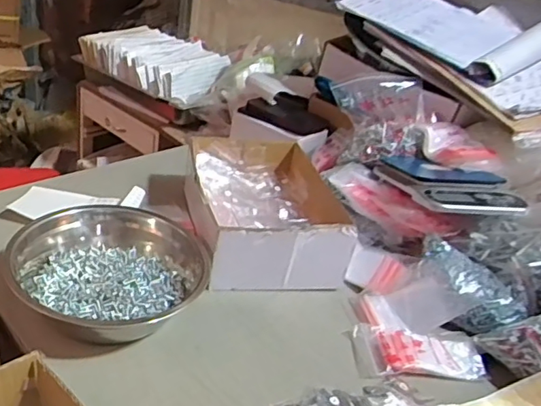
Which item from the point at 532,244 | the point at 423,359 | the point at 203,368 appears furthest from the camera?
the point at 532,244

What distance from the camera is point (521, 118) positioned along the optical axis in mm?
939

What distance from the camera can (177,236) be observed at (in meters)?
0.715

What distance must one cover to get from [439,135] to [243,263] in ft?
1.334

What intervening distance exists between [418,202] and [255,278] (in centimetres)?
25.2

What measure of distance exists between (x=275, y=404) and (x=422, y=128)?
0.548 meters

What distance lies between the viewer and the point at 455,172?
34.98 inches

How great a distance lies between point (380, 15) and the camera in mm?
1065

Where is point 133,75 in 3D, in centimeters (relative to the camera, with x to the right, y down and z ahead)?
(-37.7, -34.7, 145.5)

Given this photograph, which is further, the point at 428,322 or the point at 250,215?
the point at 250,215

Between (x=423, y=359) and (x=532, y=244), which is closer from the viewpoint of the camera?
(x=423, y=359)

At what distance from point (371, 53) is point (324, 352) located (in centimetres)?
60.2

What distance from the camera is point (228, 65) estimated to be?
153.1 centimetres

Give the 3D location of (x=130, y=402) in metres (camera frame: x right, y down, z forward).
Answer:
(-0.147, 0.211, 0.543)

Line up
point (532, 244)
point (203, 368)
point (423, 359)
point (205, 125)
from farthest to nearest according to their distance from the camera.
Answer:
point (205, 125) → point (532, 244) → point (423, 359) → point (203, 368)

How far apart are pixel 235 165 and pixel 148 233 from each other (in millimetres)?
279

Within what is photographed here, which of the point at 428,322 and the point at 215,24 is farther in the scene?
the point at 215,24

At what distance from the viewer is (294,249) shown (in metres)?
0.735

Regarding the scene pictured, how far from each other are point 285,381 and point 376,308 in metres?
0.190

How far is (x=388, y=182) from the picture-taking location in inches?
35.53

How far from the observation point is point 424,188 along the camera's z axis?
2.782 feet

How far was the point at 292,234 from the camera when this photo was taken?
2.356ft

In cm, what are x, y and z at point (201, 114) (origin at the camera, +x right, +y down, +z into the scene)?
(-18.0, -21.9, 137.0)
